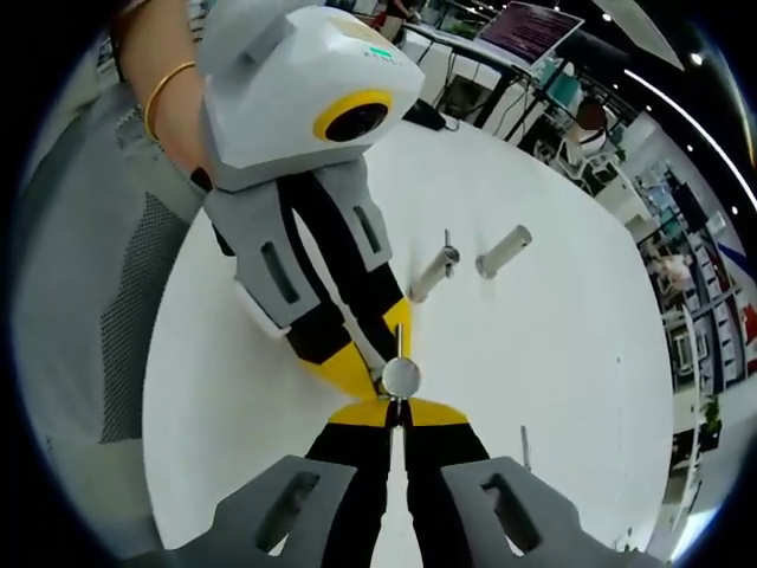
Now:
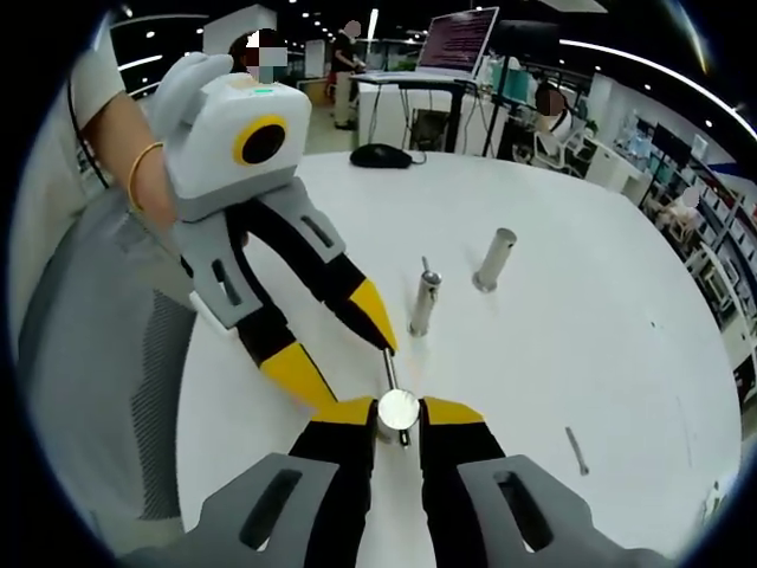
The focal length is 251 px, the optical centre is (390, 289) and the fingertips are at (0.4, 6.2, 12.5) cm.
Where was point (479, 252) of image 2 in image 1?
[489, 237]
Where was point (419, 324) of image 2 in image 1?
[419, 291]
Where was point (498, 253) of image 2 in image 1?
[510, 247]
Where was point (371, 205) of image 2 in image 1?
[399, 157]
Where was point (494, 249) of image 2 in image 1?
[507, 242]
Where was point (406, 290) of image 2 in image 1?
[412, 249]
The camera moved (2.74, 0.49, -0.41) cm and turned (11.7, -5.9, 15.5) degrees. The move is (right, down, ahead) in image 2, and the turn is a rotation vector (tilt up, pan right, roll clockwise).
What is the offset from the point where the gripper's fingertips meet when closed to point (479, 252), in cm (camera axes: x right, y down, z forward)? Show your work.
Match in image 1: (489, 237)
Lens distortion: small
With the camera's turn undone = (489, 237) rotated by (-11.7, 5.9, -15.5) degrees = (505, 259)
Disparity in x = 505 − 479 = 26 px
Pixels from centre = 505 − 390 = 115 px
Depth = (focal length × move right − pixels from centre × move ahead) / disparity = (251 × 2.74 − 115 × (-0.41)) / 26 = (687.74 − (-47.15)) / 26 = 734.89 / 26 = 28.3 cm
Right of the camera ≈ 10.5 cm
Down from the camera ≈ -4.3 cm
From the fingertips = (right, down, depth) − fingertips = (10.5, -4.3, 28.3) − (0.4, 6.2, 12.5) = (10.1, -10.5, 15.8) cm
Would the fingertips close on that exact spot? no
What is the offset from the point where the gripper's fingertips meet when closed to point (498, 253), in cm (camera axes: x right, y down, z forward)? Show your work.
Match in image 1: (510, 247)
Lens distortion: too large to triangulate
Depth ≈ 20.6 cm
Right of the camera ≈ 9.5 cm
Down from the camera ≈ -3.1 cm
From the fingertips = (right, down, depth) − fingertips = (9.5, -3.1, 20.6) − (0.4, 6.2, 12.5) = (9.1, -9.3, 8.1) cm
Would the fingertips close on that exact spot? no
